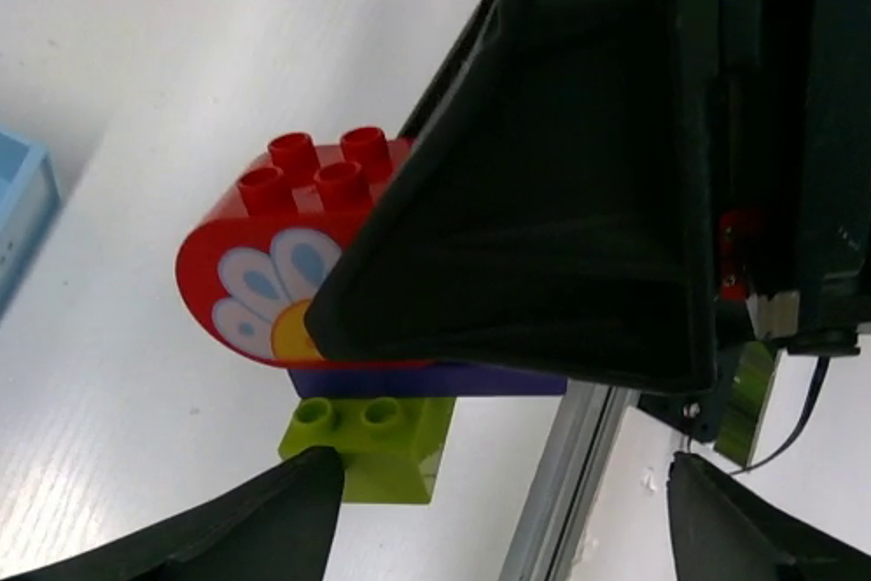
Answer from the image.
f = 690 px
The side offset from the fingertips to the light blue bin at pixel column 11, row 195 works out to seventeen centimetres to the left.
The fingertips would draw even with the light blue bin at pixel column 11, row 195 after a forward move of twelve centimetres.
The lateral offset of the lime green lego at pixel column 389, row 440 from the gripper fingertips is two centimetres to the left.
